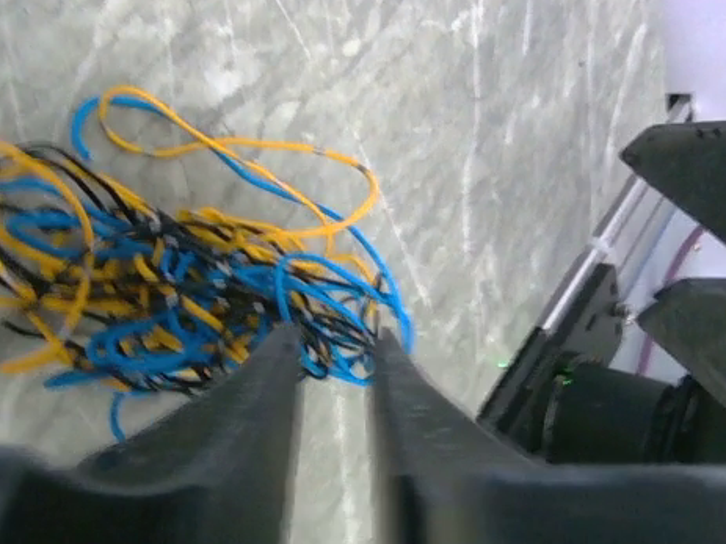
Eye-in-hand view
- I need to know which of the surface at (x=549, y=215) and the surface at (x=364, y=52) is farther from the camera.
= surface at (x=549, y=215)
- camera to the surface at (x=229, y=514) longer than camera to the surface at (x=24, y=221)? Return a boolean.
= False
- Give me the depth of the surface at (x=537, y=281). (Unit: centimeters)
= 37.0
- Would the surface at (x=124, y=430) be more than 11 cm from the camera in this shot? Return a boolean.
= True
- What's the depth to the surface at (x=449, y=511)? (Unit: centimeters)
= 3.3
